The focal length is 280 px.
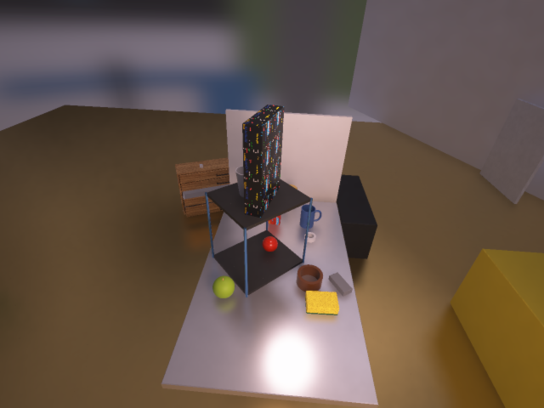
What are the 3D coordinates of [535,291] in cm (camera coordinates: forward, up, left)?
(145.6, -45.0, -134.5)

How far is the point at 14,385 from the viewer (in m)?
1.485

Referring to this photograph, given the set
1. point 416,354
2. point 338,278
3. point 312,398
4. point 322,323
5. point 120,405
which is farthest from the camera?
point 416,354

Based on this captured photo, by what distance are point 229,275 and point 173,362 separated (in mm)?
357

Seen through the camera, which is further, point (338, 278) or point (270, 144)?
point (338, 278)

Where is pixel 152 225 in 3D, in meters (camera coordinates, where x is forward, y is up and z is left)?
(2.604, -0.198, 1.092)

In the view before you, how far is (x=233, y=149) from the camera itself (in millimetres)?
1527

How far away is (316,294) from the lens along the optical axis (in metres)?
1.024

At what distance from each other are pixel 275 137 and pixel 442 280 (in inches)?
78.22

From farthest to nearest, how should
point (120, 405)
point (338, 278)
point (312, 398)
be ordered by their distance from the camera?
point (120, 405) → point (338, 278) → point (312, 398)

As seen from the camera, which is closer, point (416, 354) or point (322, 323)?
point (322, 323)

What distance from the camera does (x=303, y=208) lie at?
4.581 feet

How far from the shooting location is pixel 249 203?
35.38 inches

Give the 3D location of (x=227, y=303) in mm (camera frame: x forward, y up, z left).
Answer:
(1022, -358, 160)

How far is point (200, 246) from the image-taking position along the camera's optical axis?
94.23 inches

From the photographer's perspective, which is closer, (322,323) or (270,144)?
(270,144)

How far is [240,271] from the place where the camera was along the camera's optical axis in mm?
1134

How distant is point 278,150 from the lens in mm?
950

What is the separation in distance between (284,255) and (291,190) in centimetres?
31.1

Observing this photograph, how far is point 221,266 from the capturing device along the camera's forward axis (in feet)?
3.831

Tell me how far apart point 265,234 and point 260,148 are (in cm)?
62.0

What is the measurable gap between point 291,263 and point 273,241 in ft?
0.377

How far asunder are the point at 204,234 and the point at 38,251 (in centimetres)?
130.2
